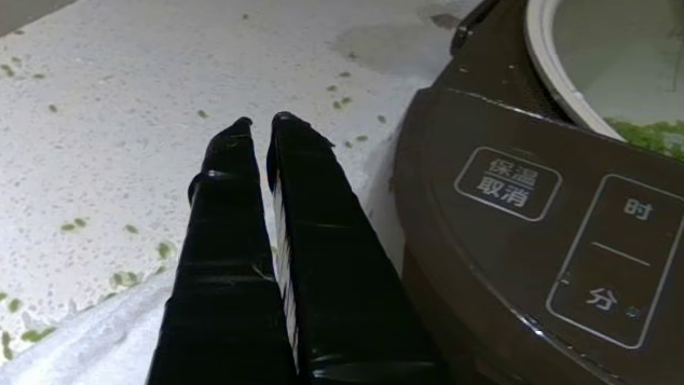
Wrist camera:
1. Tell me whether the point at column 654, row 339 is closer to the camera than the point at column 667, row 118.
Yes
2. Along the viewing direction, how far away is the point at column 577, row 216? Roughly is fine. Spell it out.
Eighteen centimetres
3. Distance between the point at column 572, row 37 and the point at column 283, row 58 please
Roughly is fine. Spell it out.
Twenty-five centimetres
4. distance camera the point at column 515, row 282
Roughly is fine. Spell it out.
Sixteen centimetres
5. From where this photo was taken, how far away is the point at column 572, row 37? Roughly is fine. Spell it out.
Thirty-six centimetres
